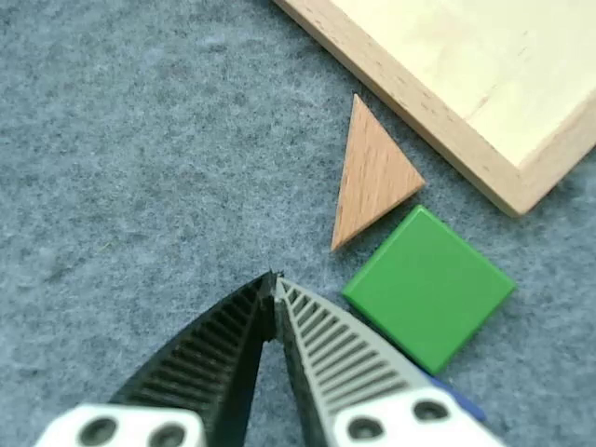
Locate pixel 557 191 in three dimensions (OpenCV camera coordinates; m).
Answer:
(0.076, -0.010, 0.123)

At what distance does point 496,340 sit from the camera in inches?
4.81

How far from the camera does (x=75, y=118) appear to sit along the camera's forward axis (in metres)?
0.144

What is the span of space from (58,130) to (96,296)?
0.191ft

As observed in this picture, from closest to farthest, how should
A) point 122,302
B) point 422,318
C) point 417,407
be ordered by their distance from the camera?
1. point 417,407
2. point 422,318
3. point 122,302

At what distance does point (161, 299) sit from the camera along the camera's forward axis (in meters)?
0.135

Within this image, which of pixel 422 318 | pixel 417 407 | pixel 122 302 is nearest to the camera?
pixel 417 407

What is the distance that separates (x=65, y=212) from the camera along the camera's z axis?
0.142m

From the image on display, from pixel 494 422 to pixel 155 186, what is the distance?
12.5cm

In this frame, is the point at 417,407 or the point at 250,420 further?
the point at 250,420

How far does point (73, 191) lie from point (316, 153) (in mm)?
83

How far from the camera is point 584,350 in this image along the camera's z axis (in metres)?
0.119

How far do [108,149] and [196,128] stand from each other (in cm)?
3.1

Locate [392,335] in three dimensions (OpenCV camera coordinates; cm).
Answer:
(2.6, 3.0, 11.6)

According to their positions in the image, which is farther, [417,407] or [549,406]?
[549,406]

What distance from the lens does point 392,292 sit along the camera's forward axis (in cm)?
11.7

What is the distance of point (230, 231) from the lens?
13.4cm

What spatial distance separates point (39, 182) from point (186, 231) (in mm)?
55

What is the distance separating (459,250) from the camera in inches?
4.54

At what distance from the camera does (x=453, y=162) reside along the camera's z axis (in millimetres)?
125

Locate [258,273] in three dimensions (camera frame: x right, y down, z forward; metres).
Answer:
(-0.012, 0.015, 0.132)

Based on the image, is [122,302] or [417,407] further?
[122,302]

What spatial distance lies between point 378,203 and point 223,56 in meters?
0.071
